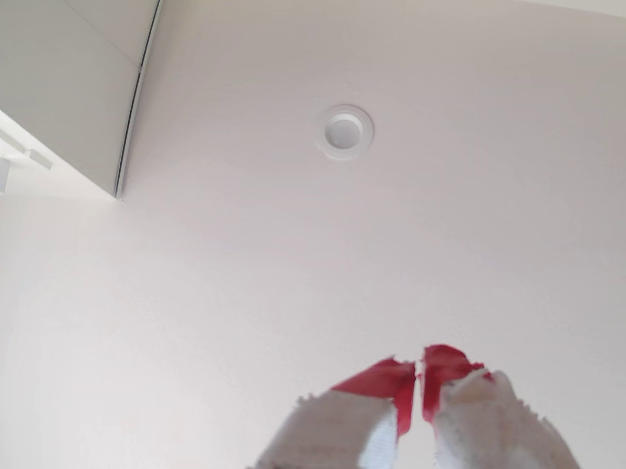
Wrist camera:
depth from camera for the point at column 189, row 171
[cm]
42.9 centimetres.

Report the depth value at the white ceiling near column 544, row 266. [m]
0.390 metres.

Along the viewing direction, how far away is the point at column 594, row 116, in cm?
40.6 centimetres.

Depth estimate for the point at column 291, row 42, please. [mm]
441 millimetres.

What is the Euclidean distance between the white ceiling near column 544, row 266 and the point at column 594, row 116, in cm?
11.3 centimetres.

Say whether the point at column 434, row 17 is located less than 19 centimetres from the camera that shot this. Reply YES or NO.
NO.

